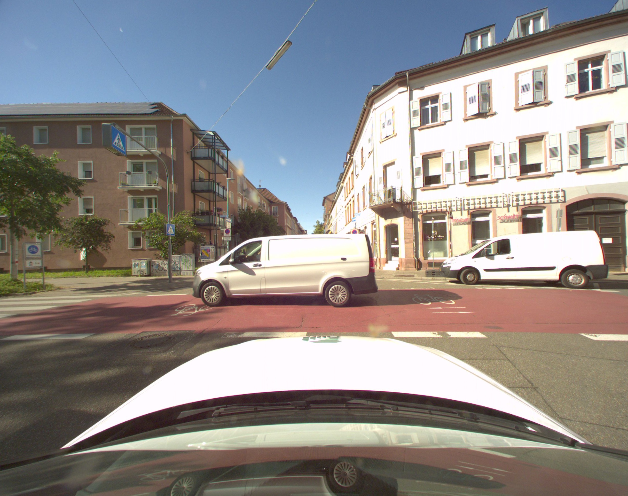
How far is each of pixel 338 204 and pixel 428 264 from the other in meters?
30.0

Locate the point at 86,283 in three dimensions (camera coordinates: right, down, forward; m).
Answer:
(-12.26, 1.95, 12.44)

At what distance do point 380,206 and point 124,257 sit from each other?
783 inches

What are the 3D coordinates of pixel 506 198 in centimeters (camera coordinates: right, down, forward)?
(1033, -262, 1288)

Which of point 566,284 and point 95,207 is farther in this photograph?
point 95,207

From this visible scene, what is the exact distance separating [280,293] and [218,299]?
175cm

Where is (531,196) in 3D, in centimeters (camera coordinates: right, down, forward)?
(1136, -264, 1251)

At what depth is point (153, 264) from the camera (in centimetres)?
1495

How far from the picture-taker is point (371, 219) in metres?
18.5

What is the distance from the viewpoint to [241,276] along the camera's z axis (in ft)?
20.9

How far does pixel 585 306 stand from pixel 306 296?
6438 millimetres

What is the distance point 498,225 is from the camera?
13081 millimetres

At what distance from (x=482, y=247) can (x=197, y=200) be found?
21018 mm

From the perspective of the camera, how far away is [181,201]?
18653 millimetres

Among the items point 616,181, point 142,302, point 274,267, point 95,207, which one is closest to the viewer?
point 274,267

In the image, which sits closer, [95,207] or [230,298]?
[230,298]

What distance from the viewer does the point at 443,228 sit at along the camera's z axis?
755 inches

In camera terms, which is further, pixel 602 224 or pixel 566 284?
pixel 602 224

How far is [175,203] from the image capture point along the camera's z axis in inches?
736

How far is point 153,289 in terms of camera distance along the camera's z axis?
10395 millimetres

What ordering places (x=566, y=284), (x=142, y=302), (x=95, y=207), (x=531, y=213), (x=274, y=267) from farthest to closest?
1. (x=95, y=207)
2. (x=531, y=213)
3. (x=566, y=284)
4. (x=142, y=302)
5. (x=274, y=267)

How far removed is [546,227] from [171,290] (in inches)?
735

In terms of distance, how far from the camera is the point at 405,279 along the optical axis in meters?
11.8
